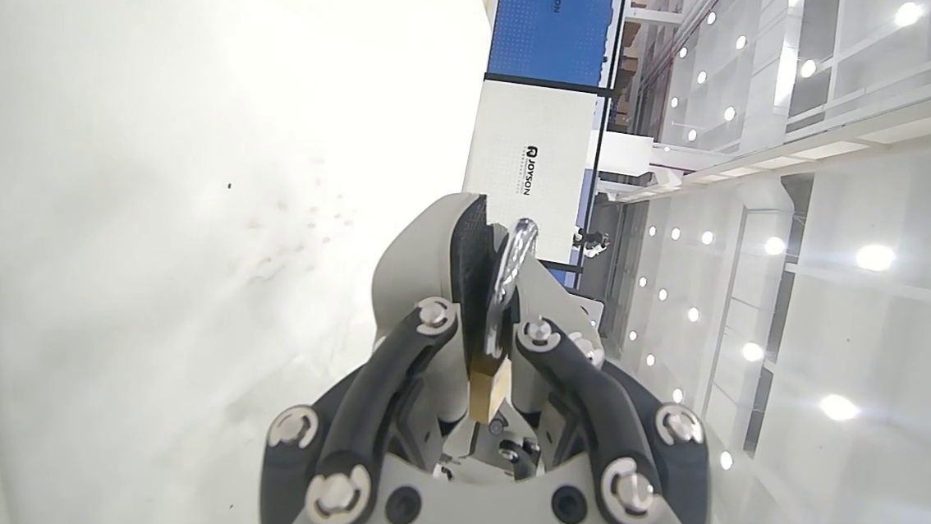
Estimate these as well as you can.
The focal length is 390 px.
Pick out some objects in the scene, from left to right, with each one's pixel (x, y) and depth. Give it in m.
white partition panel: [530, 143], 3.071 m
ceiling light: [837, 407], 3.667 m
ceiling light: [874, 257], 3.594 m
ceiling light: [908, 14], 3.232 m

